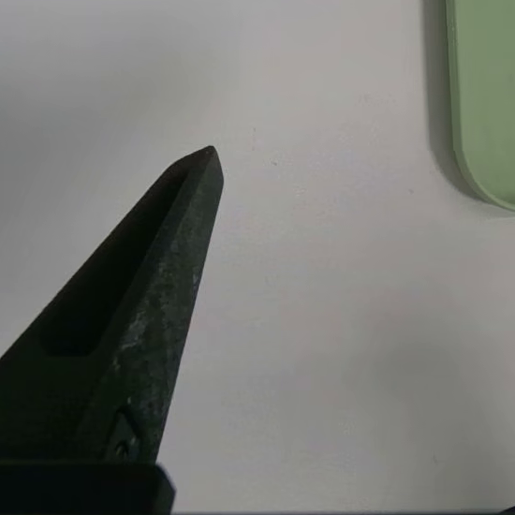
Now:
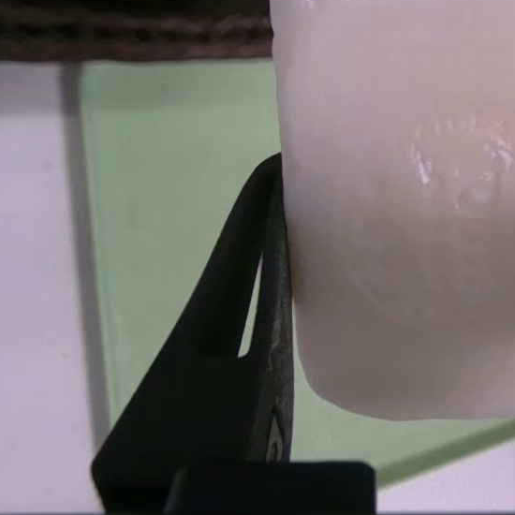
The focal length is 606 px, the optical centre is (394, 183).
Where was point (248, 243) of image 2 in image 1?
on the gripper
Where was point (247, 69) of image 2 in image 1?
out of view
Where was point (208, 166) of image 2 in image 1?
out of view
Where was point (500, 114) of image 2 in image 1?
out of view
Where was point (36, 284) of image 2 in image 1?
out of view
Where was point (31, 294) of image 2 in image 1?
out of view
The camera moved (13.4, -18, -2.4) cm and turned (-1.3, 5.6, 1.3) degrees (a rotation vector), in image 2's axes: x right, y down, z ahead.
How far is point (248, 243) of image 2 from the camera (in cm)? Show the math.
Same point in image 1: it moves with the camera, so can't triangulate
Estimated depth ≈ 9.1 cm
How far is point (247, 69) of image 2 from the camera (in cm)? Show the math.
Same point in image 1: out of view, so can't triangulate
Estimated depth ≈ 32.5 cm
